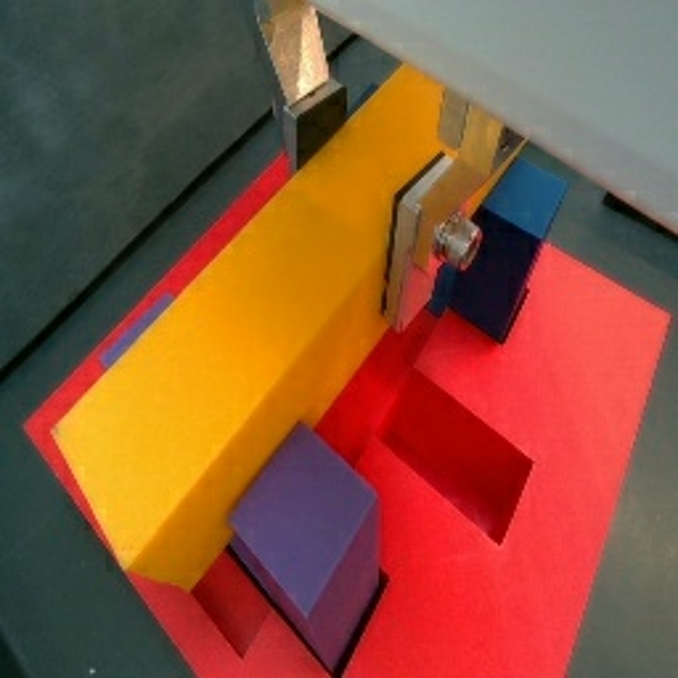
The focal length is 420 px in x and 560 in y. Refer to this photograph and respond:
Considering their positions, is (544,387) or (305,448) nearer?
(305,448)

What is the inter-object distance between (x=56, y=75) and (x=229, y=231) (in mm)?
161

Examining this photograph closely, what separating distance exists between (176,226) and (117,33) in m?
0.111

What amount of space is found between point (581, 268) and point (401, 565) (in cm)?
15.8

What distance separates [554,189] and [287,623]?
169mm

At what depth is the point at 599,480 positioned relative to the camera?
17.5 cm

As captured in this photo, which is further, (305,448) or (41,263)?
(41,263)

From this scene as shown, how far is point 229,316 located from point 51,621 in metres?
0.187

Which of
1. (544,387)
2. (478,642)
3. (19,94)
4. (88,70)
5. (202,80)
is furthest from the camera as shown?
(202,80)

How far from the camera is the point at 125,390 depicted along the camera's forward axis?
10.3 cm

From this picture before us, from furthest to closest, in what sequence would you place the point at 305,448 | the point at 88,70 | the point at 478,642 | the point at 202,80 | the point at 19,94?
1. the point at 202,80
2. the point at 88,70
3. the point at 19,94
4. the point at 478,642
5. the point at 305,448

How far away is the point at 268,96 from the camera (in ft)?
1.238

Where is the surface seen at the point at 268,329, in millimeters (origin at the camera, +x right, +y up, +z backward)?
(-16, 2, -109)

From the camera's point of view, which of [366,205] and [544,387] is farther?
[544,387]

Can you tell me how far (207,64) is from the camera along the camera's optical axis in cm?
34.3

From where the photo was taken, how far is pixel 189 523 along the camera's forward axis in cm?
9.9

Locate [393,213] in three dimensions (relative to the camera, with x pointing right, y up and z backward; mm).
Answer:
(17, 27, -115)

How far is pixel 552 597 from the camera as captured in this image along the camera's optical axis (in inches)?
6.17

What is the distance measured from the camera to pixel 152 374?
0.104 metres

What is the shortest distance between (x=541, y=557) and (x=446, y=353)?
78mm

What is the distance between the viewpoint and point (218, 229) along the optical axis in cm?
24.7

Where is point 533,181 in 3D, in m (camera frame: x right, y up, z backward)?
(0.086, 0.051, -0.175)

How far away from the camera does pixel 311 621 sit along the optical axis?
0.103 m
